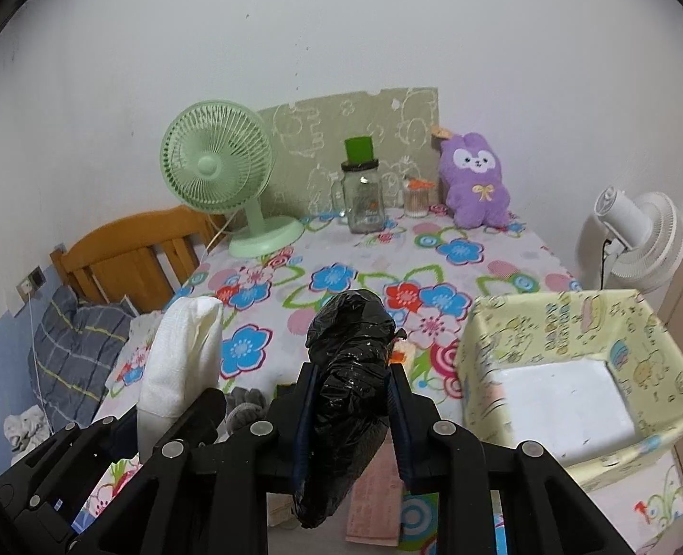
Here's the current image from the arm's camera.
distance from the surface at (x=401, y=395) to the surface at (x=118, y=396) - 431 mm.
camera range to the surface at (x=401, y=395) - 94 mm.
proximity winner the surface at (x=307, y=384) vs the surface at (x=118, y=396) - The surface at (x=307, y=384).
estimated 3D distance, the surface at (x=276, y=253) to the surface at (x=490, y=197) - 444 mm.
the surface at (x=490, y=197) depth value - 512 mm.
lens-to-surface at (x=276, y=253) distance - 585 mm.
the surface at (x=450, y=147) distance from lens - 554 mm.
